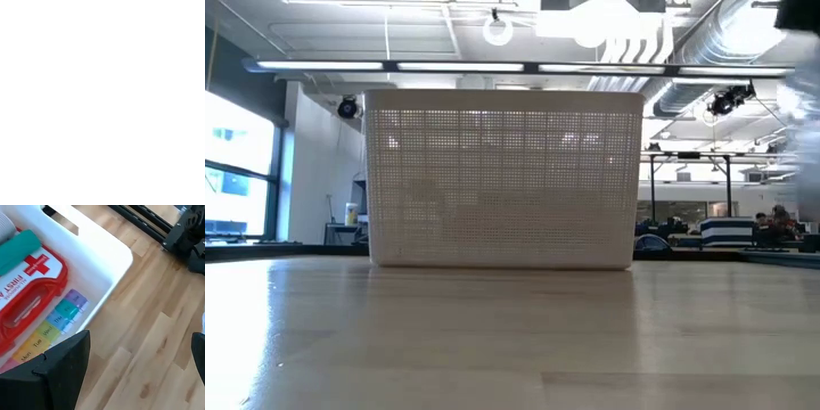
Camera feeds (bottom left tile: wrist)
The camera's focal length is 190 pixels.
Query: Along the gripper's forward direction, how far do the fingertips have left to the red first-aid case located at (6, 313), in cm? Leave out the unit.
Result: 21.5
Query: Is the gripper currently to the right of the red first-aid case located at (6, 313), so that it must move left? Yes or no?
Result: Yes
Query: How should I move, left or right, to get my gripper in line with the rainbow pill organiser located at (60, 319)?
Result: left
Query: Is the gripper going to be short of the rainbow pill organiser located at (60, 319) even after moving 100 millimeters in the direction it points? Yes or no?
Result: Yes
